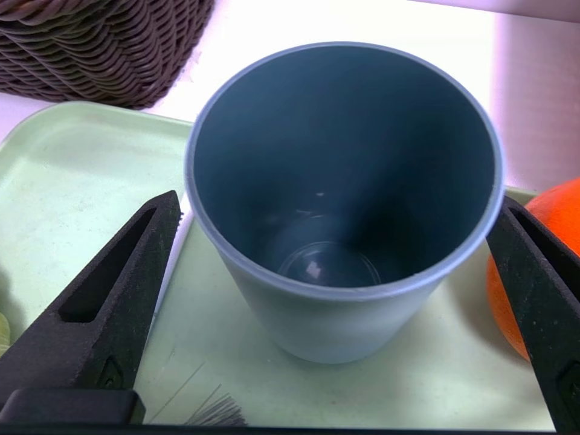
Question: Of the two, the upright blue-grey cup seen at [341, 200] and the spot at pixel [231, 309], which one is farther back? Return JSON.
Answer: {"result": "spot at pixel [231, 309]"}

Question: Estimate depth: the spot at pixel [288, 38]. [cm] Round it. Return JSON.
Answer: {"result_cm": 28}

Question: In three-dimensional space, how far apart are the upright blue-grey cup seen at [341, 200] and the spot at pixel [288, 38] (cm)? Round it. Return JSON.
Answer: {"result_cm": 18}

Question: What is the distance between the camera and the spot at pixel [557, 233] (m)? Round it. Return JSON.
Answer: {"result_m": 0.12}

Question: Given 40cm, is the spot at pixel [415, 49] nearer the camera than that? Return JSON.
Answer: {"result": true}

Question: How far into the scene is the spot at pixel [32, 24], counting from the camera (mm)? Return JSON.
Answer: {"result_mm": 152}

